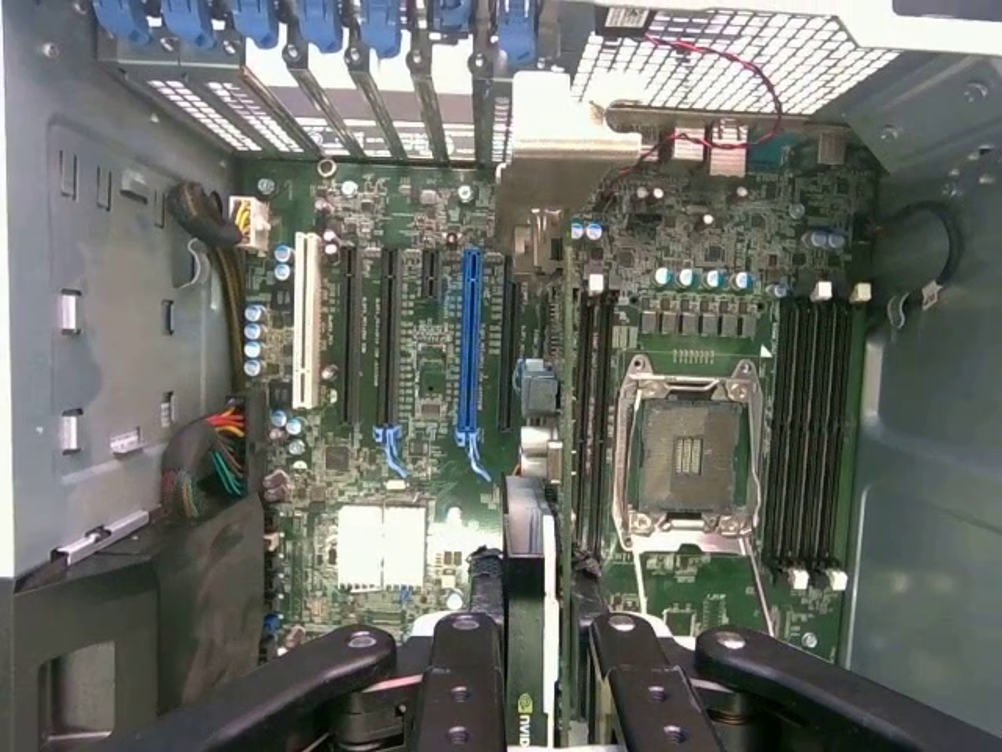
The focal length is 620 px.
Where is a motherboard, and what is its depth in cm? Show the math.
Location: (694, 301)
Edge pixels: (253, 375), (858, 398)
Size in pixels = sqrt((858 - 253)^2 + (398 - 375)^2) = 605 px
Physical size ≈ 31.5 cm
Distance from the camera = focal length * physical size / size in pixels = 620 * 31.5 / 605 = 32.3 cm
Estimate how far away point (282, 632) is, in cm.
32.5
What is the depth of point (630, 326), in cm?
31.7
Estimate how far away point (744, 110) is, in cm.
27.4
